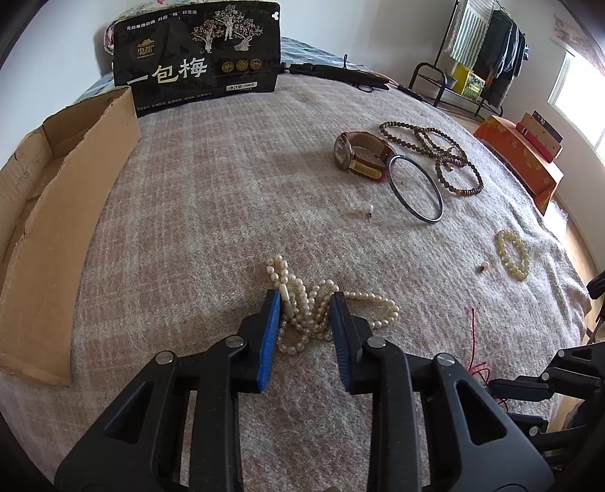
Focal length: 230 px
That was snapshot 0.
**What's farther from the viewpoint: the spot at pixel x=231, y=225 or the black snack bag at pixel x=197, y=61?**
The black snack bag at pixel x=197, y=61

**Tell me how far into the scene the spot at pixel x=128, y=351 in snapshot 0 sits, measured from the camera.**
About 87 mm

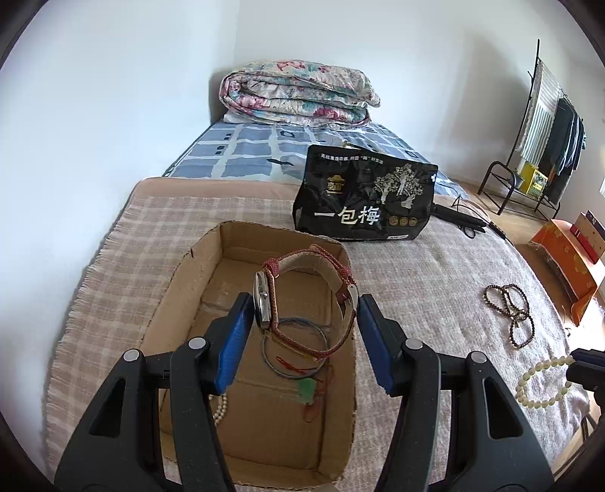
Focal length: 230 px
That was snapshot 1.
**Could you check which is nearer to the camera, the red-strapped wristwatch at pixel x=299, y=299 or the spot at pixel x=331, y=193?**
The red-strapped wristwatch at pixel x=299, y=299

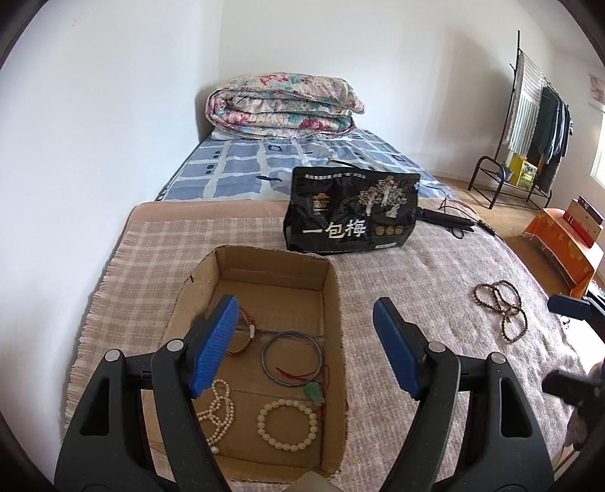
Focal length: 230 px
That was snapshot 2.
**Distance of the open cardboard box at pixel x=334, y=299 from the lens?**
About 259 mm

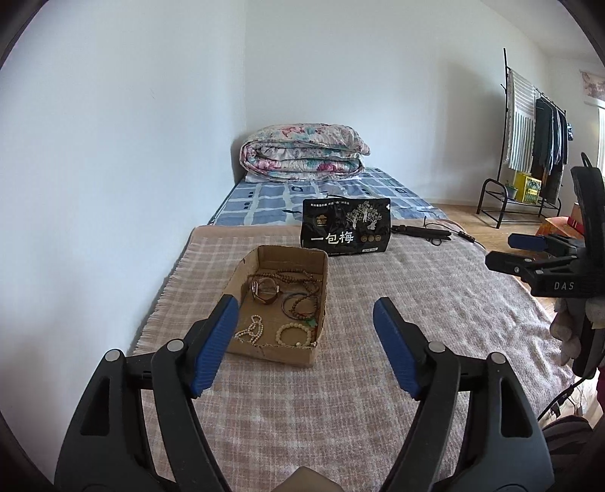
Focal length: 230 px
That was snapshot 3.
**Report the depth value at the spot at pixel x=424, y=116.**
About 1577 mm

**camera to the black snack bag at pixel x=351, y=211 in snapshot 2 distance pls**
About 366 mm

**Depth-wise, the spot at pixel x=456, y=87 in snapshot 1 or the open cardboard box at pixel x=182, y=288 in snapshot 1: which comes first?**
The open cardboard box at pixel x=182, y=288 in snapshot 1

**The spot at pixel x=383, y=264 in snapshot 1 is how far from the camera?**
About 346 mm

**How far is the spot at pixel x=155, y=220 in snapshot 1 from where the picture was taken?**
About 349 mm

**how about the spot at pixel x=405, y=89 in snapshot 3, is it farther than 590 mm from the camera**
Yep

